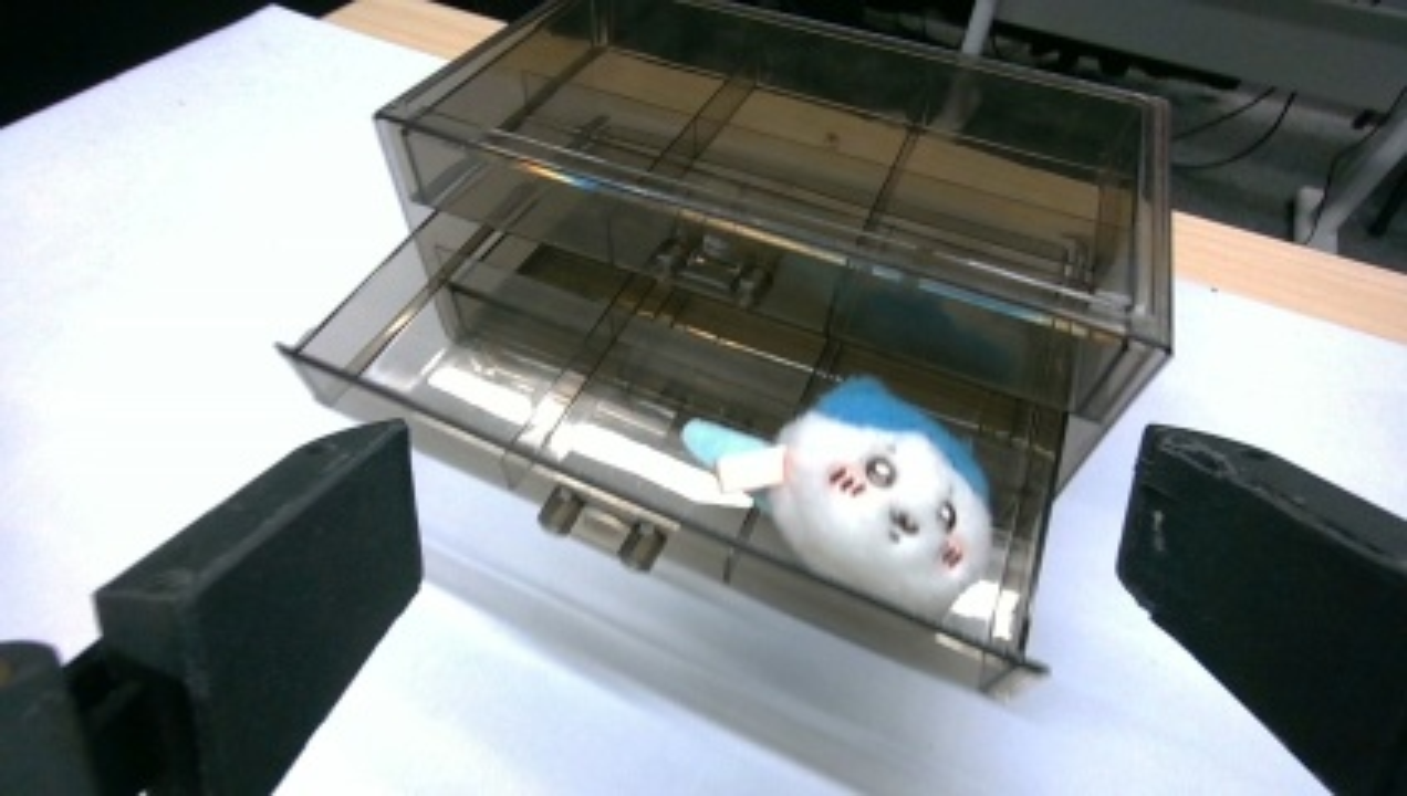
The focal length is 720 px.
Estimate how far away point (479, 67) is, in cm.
24.3
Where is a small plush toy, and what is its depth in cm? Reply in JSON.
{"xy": [867, 482], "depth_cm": 18.0}
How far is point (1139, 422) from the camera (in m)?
0.288
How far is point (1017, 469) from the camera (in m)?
0.219
